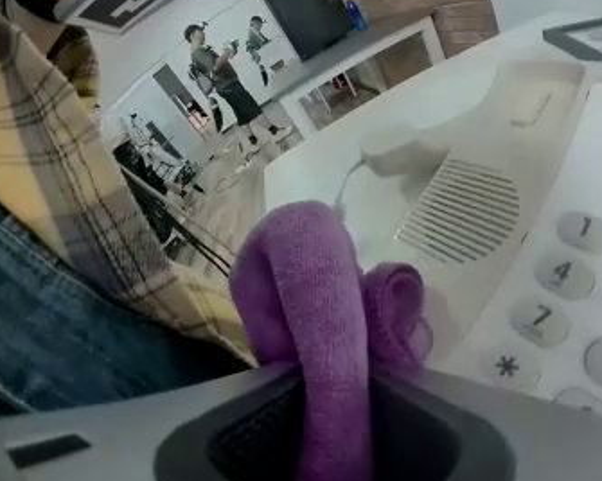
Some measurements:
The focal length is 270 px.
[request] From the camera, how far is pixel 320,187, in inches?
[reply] It's about 11.6 in away.
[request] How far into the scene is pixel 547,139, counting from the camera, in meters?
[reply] 0.089 m.
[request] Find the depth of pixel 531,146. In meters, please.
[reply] About 0.095 m.
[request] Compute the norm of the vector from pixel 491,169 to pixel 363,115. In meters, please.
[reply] Approximately 0.290 m.
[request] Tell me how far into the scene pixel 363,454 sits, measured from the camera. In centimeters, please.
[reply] It's about 8.1 cm away.
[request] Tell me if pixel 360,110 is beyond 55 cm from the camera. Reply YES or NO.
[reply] NO
